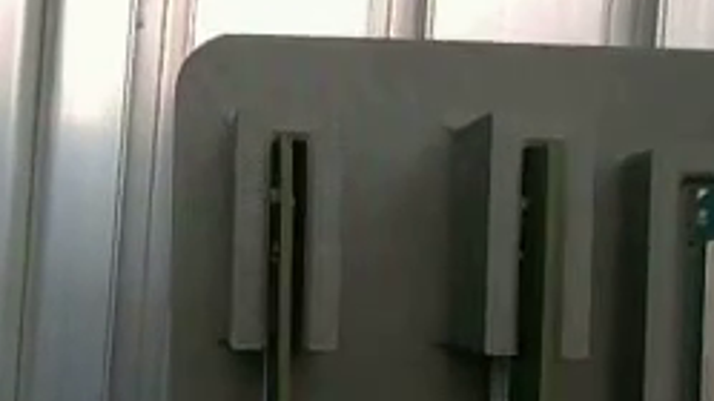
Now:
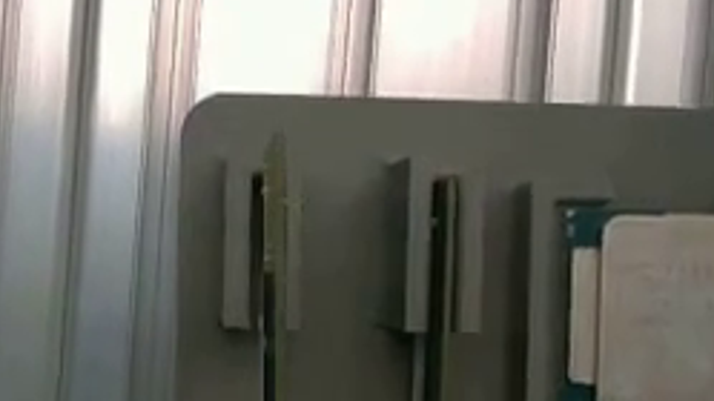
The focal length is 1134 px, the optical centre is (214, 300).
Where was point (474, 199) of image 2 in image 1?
[580, 172]
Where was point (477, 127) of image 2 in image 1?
[579, 78]
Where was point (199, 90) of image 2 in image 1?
[198, 37]
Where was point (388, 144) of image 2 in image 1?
[454, 102]
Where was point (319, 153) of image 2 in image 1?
[361, 115]
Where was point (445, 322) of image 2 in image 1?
[544, 340]
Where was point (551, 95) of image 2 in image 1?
[666, 41]
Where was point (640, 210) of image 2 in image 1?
out of view
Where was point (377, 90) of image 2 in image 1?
[435, 33]
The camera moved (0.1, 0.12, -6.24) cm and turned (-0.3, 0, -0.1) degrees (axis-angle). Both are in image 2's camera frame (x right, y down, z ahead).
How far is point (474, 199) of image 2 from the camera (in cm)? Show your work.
In image 1: (580, 172)
Lens distortion: small
Without the rotation = (580, 172) rotated by (0.3, 0, 0.1) degrees = (580, 167)
Shift in x = 580 - 474 = 106 px
Pixels from centre = 580 - 214 = 366 px
Depth = (focal length * move right - pixels from centre * move ahead) / shift = (1134 * 0.1 - 366 * (-6.24)) / 106 = (113.4 - (-2283.84)) / 106 = 2397.24 / 106 = 22.6 cm
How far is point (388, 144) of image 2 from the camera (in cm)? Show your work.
In image 1: (454, 102)
Lens distortion: small
Without the rotation = (454, 102) rotated by (0.3, 0, 0.1) degrees = (455, 96)
Shift in x = 455 - 388 = 67 px
Pixels from centre = 455 - 214 = 241 px
Depth = (focal length * move right - pixels from centre * move ahead) / shift = (1134 * 0.1 - 241 * (-6.24)) / 67 = (113.4 - (-1503.84)) / 67 = 1617.24 / 67 = 24.1 cm
